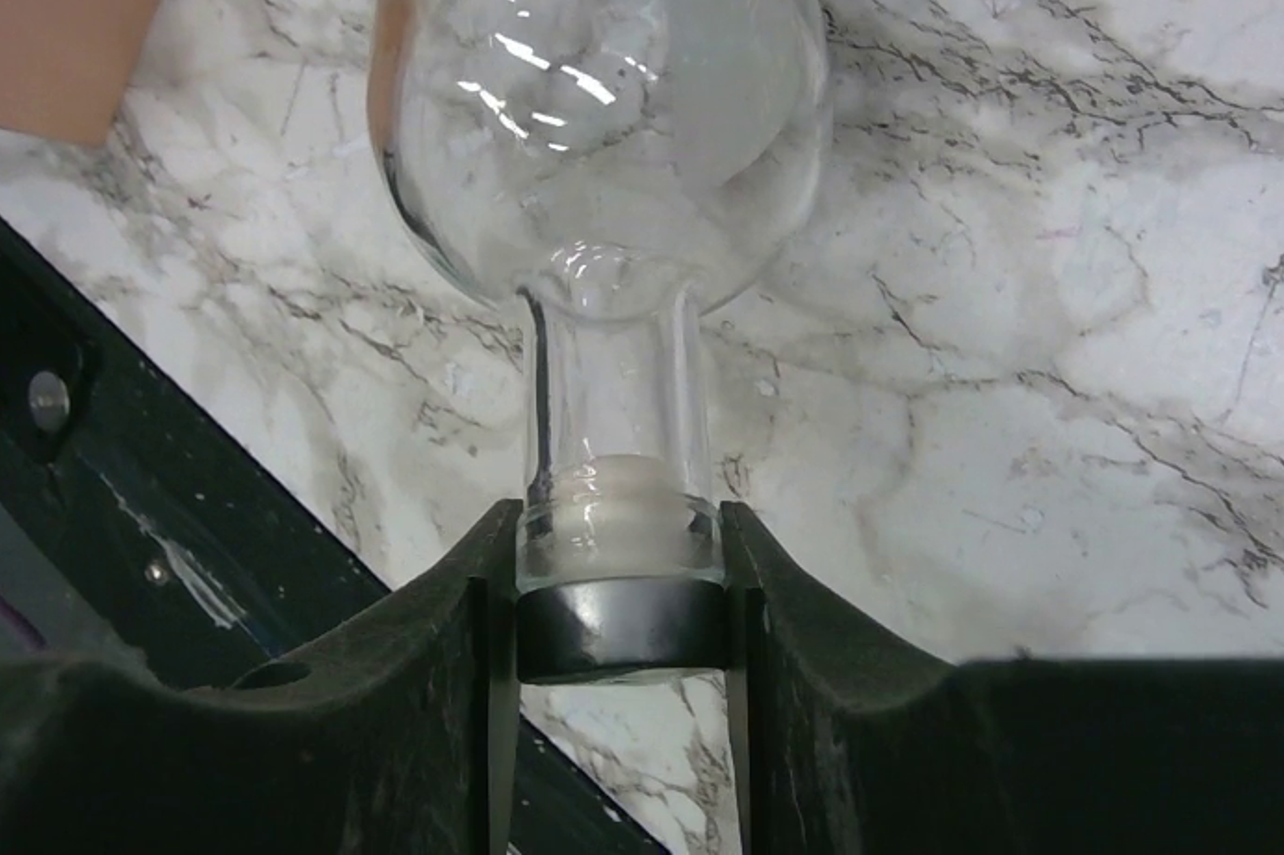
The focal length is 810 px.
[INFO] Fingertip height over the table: 10.6 cm
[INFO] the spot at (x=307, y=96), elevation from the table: 0.0 cm
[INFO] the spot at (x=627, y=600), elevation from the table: 13.7 cm
